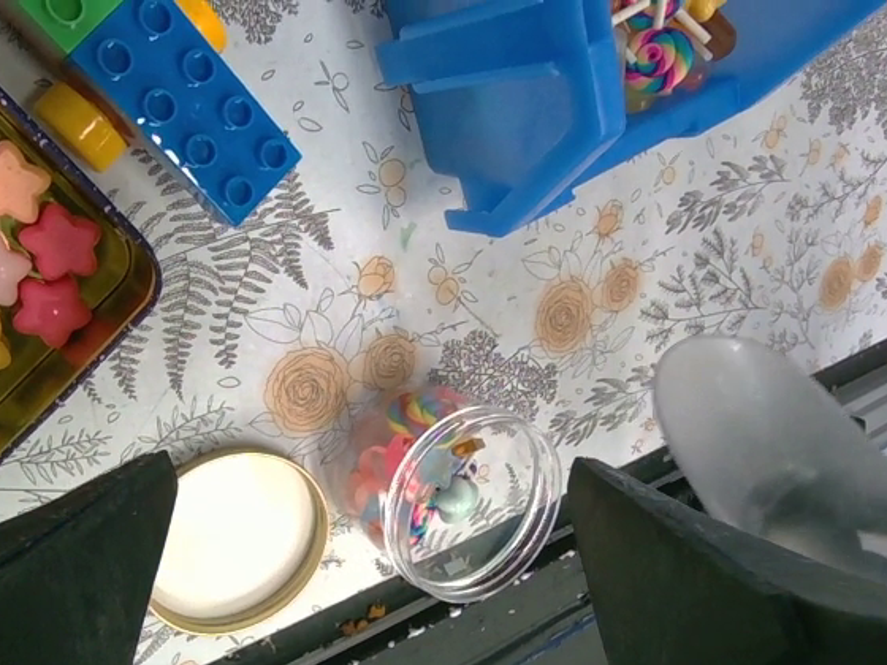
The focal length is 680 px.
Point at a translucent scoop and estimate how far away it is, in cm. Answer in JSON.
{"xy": [789, 474], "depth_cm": 21.4}
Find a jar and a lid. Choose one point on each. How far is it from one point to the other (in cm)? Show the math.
Jar: at (444, 475), depth ≈ 29.5 cm
Lid: at (247, 531), depth ≈ 29.8 cm
Difference in the image plane ≈ 8.9 cm
Depth difference = 29.8 − 29.5 = 0.3 cm
Distance = √(difference in the image plane² + depth difference²) = √(8.9² + 0.3²) = 8.9 cm
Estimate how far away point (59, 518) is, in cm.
10.2
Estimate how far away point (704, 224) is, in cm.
39.1
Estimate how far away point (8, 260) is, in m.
0.212
